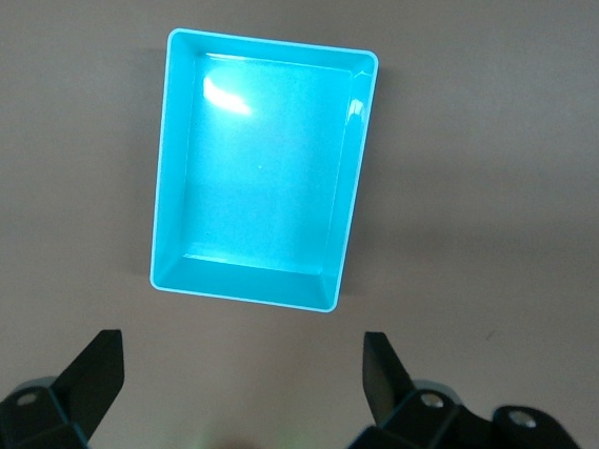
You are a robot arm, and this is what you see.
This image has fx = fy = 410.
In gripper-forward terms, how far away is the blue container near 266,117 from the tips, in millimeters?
Estimated 424 millimeters.
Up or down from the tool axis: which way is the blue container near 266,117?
Move the gripper up.
